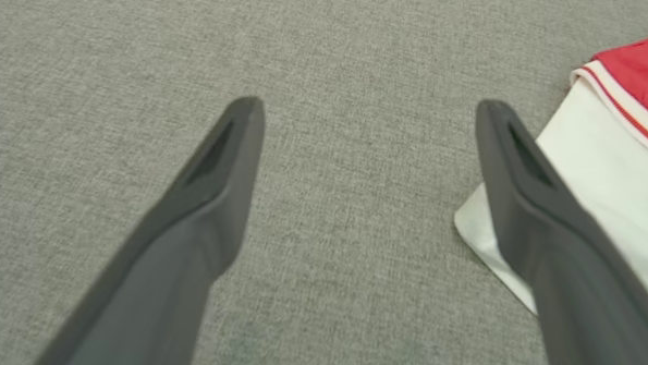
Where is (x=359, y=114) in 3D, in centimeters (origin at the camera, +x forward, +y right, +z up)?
(20.6, 1.4, 2.6)

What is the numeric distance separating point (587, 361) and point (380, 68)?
0.17m

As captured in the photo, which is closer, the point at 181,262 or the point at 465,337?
the point at 181,262

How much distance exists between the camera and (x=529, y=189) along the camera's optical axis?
8.2 cm

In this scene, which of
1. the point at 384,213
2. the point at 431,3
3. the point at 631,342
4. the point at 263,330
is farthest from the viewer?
the point at 431,3

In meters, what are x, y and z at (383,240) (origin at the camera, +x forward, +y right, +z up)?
(0.178, 0.020, -0.018)

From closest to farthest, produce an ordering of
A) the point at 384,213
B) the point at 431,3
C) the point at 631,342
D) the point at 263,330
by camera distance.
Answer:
1. the point at 631,342
2. the point at 263,330
3. the point at 384,213
4. the point at 431,3

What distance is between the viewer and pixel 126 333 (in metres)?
0.07

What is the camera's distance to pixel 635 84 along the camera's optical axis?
0.733 feet

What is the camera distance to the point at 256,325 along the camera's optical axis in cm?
16.1

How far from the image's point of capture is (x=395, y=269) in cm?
17.4

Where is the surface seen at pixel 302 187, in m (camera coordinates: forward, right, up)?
(0.185, -0.007, -0.001)

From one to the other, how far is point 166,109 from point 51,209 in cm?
5.1

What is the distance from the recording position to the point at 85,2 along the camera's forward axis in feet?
0.76

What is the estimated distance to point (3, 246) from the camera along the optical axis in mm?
165

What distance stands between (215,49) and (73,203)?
0.271ft

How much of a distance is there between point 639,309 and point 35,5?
0.814 feet

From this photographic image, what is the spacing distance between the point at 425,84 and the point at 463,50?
0.03 metres

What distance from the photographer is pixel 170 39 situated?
0.722 ft

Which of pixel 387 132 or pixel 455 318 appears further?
pixel 387 132

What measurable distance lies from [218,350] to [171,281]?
0.09m

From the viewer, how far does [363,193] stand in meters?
0.19

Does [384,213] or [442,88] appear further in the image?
[442,88]
